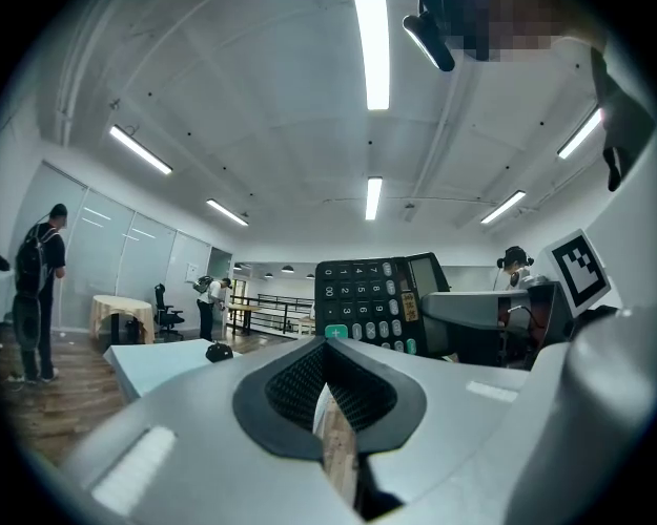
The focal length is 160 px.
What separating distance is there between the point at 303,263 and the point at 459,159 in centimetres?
426.6

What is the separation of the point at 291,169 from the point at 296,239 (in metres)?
2.109

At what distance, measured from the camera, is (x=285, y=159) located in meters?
2.620

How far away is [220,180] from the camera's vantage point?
9.294 ft

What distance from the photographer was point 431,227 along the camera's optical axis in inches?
154.84

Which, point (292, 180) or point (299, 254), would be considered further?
point (299, 254)

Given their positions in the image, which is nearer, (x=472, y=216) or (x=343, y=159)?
(x=343, y=159)

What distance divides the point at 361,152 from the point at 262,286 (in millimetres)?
5811

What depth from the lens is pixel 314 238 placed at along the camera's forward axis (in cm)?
450.6

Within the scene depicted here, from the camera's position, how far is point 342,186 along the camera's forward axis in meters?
3.318

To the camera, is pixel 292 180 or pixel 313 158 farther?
pixel 292 180

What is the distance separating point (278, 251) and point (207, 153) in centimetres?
309.9

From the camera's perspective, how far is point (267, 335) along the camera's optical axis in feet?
13.348

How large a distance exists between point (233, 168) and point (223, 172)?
1.064 feet

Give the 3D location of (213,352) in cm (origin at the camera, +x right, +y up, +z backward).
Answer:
(-74.2, -58.7, -81.4)

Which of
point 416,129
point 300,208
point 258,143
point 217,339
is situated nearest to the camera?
point 416,129

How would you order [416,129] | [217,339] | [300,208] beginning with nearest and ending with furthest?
[416,129] → [217,339] → [300,208]

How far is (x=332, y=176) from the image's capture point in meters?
3.046

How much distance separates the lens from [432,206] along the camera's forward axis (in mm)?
3366

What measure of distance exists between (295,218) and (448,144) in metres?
4.166

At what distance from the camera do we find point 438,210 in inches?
136.36

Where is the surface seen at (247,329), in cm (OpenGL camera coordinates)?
(-220.5, -183.3, -386.2)

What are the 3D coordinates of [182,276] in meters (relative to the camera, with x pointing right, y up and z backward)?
(-3.477, -0.348, -2.966)
